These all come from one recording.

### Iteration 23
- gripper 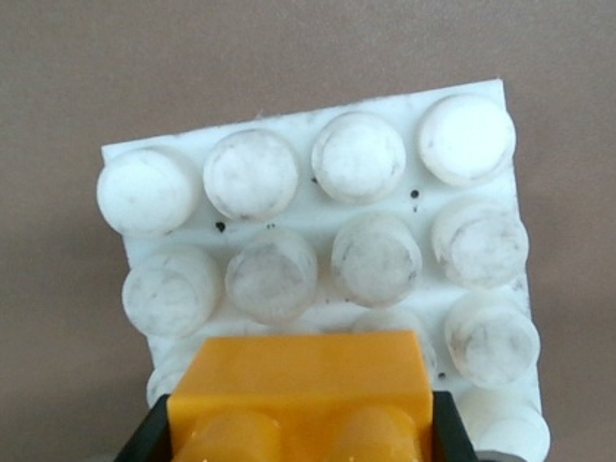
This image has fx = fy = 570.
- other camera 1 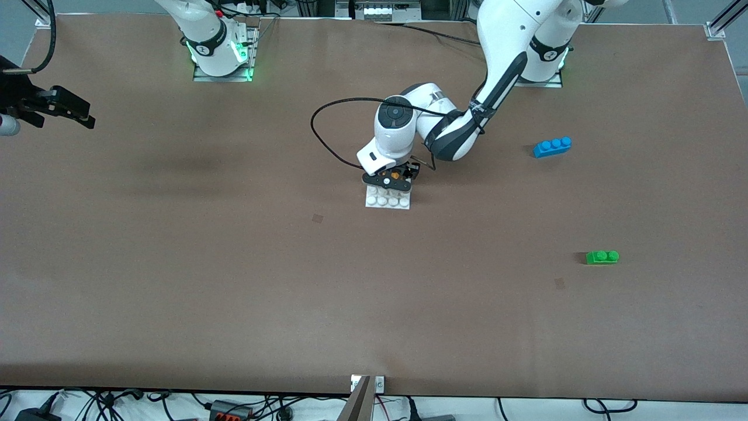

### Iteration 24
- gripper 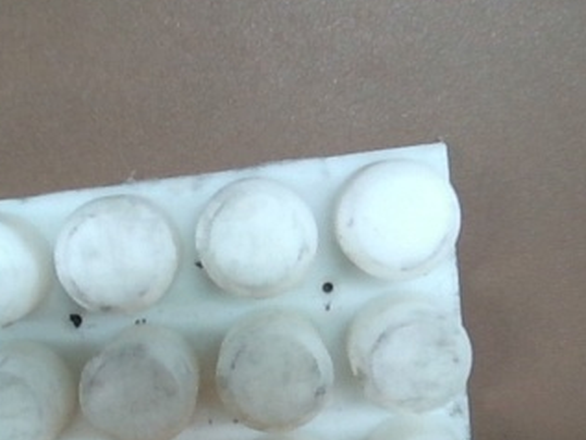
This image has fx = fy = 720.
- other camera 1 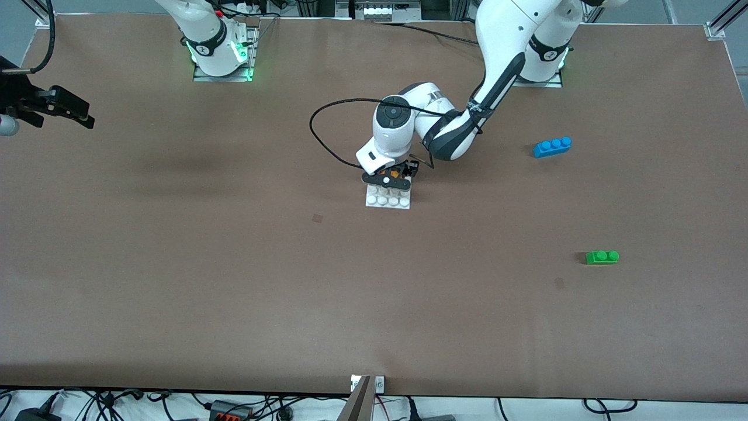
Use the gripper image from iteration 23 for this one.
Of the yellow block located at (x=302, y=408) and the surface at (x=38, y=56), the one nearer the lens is the yellow block located at (x=302, y=408).
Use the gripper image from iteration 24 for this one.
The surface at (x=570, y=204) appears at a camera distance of 18 cm.
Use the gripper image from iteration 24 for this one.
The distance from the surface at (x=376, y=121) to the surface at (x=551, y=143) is 4 cm.
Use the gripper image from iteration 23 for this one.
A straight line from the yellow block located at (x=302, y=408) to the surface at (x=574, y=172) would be 11 cm long.
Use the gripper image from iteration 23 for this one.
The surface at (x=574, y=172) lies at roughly 18 cm from the camera.
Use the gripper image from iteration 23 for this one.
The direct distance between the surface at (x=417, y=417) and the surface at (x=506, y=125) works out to 8 cm.
